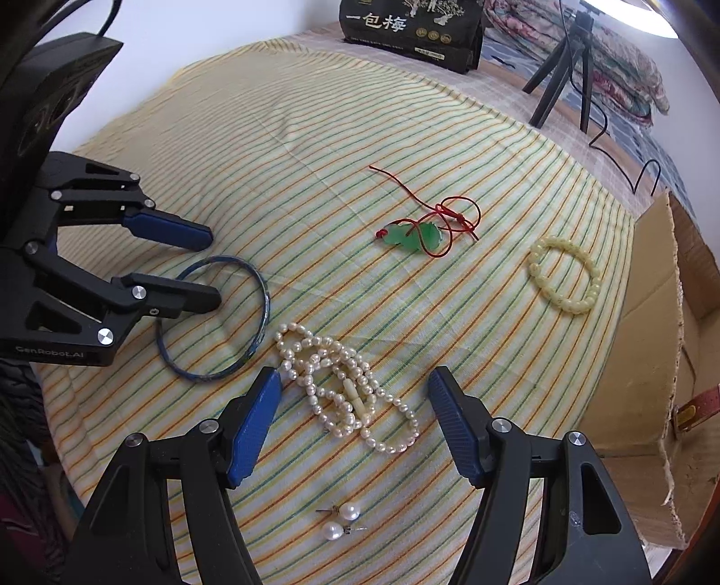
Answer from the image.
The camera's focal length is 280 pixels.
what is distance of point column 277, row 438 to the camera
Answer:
10.3 centimeters
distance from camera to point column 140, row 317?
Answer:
9.5 centimeters
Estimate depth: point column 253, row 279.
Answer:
13.3 centimeters
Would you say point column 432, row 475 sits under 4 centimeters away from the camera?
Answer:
No
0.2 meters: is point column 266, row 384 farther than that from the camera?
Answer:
No
